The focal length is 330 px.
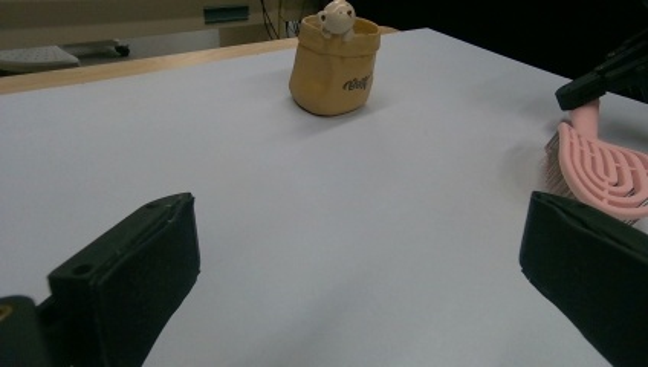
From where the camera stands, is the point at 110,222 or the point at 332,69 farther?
the point at 332,69

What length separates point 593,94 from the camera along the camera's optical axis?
13.10 inches

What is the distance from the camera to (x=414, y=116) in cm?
35.3

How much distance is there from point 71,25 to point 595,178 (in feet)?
4.81

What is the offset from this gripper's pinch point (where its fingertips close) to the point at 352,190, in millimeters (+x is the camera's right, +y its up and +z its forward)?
(11, 3, 133)

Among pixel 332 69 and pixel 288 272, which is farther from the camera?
pixel 332 69

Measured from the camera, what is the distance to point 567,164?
26.0 centimetres

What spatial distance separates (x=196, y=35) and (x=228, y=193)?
7.109ft

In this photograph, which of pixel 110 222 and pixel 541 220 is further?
pixel 110 222

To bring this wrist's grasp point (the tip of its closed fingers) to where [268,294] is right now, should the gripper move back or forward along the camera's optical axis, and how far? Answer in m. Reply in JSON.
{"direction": "forward", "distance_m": 0.059}

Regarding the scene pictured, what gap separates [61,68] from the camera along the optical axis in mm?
1513

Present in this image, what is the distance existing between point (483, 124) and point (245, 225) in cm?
28.5

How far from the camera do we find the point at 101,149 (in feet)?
0.82

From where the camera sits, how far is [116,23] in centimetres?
119.4

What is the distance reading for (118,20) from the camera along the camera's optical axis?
119.4 centimetres

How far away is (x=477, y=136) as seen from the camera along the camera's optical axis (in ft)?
1.10

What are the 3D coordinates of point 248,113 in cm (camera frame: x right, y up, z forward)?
(-7.3, 6.7, 31.7)

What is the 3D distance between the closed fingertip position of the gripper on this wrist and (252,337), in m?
0.09

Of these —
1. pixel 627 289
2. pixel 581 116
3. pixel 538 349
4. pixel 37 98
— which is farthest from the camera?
pixel 581 116

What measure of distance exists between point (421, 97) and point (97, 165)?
0.33 meters

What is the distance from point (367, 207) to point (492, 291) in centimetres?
9.2

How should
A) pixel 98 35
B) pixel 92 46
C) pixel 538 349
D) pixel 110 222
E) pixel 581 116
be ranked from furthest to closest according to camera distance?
pixel 92 46
pixel 98 35
pixel 581 116
pixel 110 222
pixel 538 349

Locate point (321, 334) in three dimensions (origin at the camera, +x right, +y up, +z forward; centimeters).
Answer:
(-0.1, -7.3, 16.0)

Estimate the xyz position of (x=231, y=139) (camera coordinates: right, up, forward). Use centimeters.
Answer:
(-7.8, 3.7, 27.9)

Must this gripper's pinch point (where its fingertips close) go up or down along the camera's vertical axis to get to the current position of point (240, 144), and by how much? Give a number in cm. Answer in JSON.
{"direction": "up", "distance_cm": 4.0}

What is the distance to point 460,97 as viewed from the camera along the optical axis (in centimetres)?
41.0

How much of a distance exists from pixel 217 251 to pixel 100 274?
14.0 centimetres
